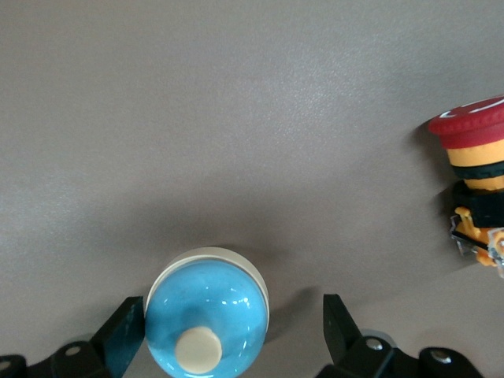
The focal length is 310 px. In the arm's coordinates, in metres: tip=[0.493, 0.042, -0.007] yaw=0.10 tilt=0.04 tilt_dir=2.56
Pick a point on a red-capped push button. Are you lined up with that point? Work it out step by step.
Red-capped push button: at (477, 181)
Where the gripper would land: (233, 301)
Offset right in the image ≈ 0.110 m
Offset up in the image ≈ 0.064 m
Image right, in the arm's axes = (cos(yaw), sin(yaw)) = (cos(0.10), sin(0.10)) = (0.995, 0.100)
Image up, in the arm's axes = (-sin(yaw), cos(yaw)) = (-0.100, 0.995)
Move = offset right × image right + offset up × image up = 0.110 × (0.995, 0.100) + 0.064 × (-0.100, 0.995) = (0.103, 0.075) m
Goal = tip + move = (0.493, 0.042) + (0.103, 0.075) = (0.596, 0.117) m
Length of the move = √(0.103² + 0.075²) = 0.127 m
Lined up (within 0.02 m)? 0.127 ≥ 0.02, so no
